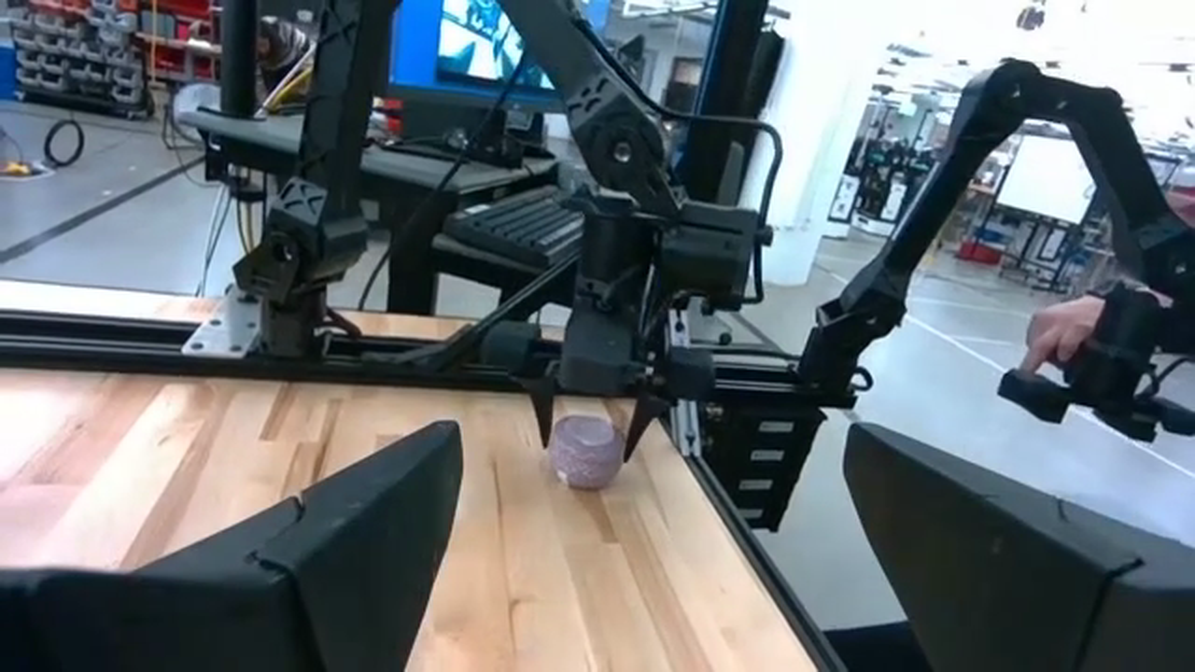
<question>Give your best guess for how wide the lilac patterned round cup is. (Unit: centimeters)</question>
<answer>6.0</answer>
